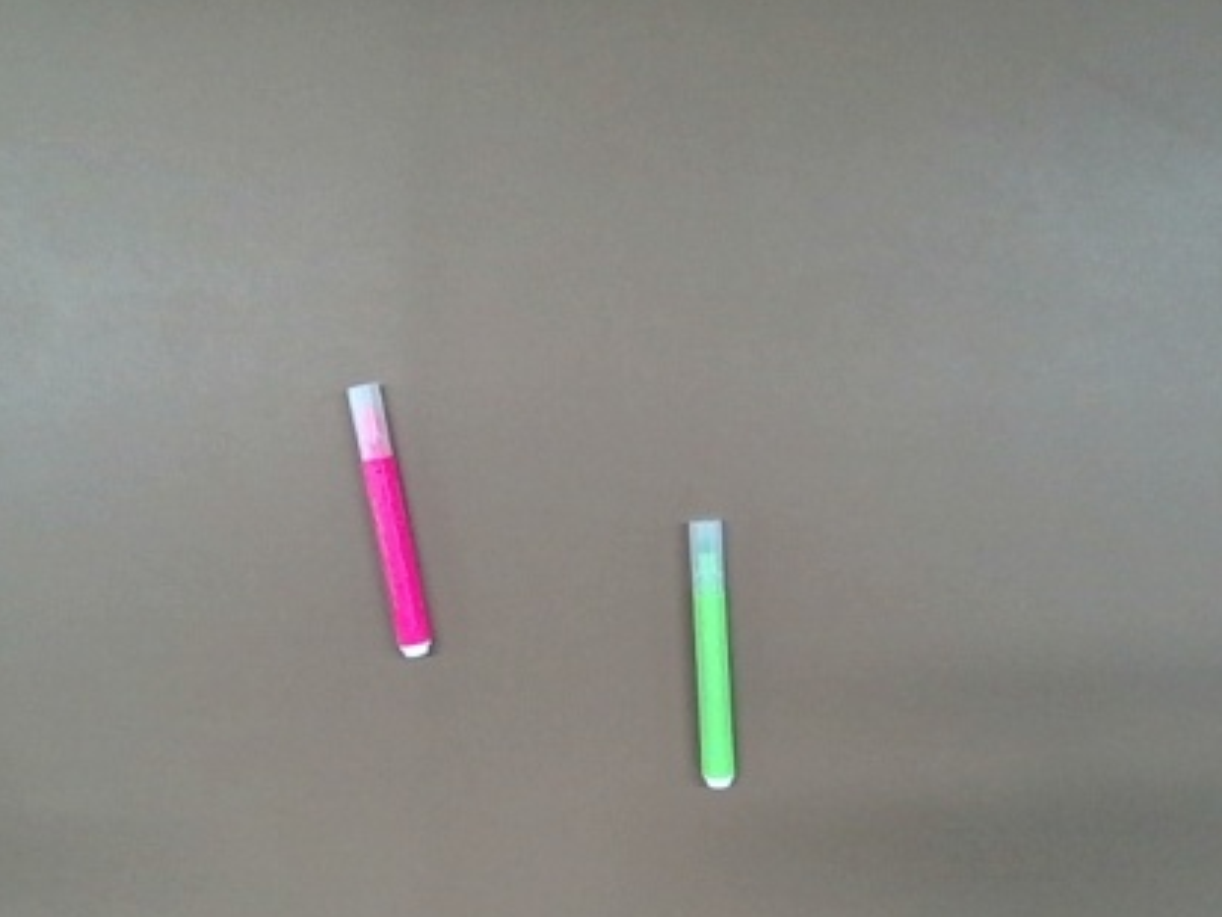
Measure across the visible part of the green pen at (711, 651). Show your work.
Real size: about 13.2 cm
Edges: (706, 522), (718, 788)
Size in the image = sqrt((718 - 706)^2 + (788 - 522)^2) = 266 px
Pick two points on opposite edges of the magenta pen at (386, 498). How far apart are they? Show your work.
Real size: about 13.2 cm
Edges: (365, 387), (417, 654)
Size in the image = sqrt((417 - 365)^2 + (654 - 387)^2) = 272 px
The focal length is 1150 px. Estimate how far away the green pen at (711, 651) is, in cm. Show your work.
Depth = focal length * real size / size in the image = 1150 * 13.2 / 266 = 57.1 cm
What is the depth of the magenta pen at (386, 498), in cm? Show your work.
Depth = focal length * real size / size in the image = 1150 * 13.2 / 272 = 55.8 cm
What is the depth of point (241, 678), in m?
0.576
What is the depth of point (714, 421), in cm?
55.1
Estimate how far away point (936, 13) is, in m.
0.522
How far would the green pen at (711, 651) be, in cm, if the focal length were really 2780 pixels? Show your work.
Depth = focal length * real size / size in the image = 2780 * 13.2 / 266 = 138.0 cm
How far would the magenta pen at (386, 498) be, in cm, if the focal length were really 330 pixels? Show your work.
Depth = focal length * real size / size in the image = 330 * 13.2 / 272 = 16.0 cm
